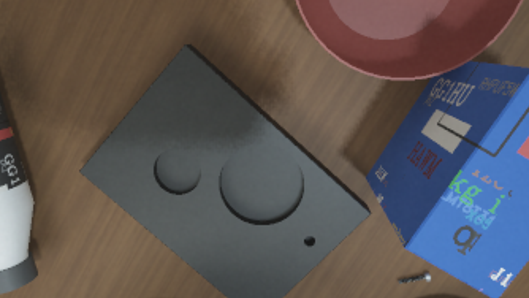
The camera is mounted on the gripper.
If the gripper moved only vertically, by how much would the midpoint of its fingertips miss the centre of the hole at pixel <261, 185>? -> 1.2 cm.
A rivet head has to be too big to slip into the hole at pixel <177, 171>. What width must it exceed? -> 2.8 cm.
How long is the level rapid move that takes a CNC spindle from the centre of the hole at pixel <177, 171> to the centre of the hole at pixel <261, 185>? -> 4.9 cm.
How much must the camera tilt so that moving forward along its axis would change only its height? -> 13°.
